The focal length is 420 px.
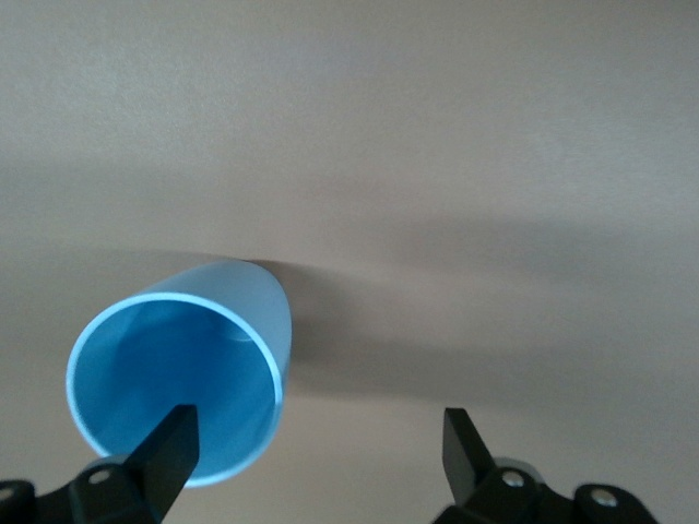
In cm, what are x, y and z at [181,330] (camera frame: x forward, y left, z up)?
(23.1, 9.3, -3.6)

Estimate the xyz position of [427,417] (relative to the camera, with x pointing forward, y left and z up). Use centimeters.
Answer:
(27.2, -4.9, -9.9)

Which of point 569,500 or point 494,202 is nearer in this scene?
point 569,500

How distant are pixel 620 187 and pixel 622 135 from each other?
0.093ft

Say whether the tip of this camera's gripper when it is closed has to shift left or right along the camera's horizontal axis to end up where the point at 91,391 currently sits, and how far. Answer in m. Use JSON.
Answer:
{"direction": "left", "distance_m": 0.087}

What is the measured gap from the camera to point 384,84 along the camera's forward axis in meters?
0.227

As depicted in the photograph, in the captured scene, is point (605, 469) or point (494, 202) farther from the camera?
point (605, 469)

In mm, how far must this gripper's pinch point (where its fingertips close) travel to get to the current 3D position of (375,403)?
113

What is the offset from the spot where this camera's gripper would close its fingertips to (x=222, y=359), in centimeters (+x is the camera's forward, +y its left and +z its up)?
(7.7, 6.3, 0.5)

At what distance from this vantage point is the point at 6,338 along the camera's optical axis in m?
0.260

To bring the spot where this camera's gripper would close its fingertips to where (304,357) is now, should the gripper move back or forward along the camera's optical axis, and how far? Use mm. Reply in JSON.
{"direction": "forward", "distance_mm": 99}

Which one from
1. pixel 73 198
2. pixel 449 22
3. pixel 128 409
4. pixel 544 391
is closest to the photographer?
pixel 128 409

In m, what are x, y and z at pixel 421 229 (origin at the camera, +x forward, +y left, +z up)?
(0.245, -0.040, 0.020)

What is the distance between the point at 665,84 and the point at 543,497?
23.3 centimetres

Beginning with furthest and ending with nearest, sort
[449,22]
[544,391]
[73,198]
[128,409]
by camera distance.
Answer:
[544,391] > [73,198] > [449,22] > [128,409]

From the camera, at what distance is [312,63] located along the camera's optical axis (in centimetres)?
22.4

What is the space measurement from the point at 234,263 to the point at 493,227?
0.149 meters

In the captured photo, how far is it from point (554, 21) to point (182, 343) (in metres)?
0.261

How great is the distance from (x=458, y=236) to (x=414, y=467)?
0.517ft

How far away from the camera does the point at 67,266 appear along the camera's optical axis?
249mm

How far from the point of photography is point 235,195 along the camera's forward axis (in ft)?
0.787

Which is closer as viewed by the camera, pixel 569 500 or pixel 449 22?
pixel 569 500

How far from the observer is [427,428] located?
274 millimetres

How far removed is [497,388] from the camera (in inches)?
10.53

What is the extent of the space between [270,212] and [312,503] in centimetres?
20.0

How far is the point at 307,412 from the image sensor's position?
27.1cm

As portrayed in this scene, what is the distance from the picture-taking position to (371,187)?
0.239 meters
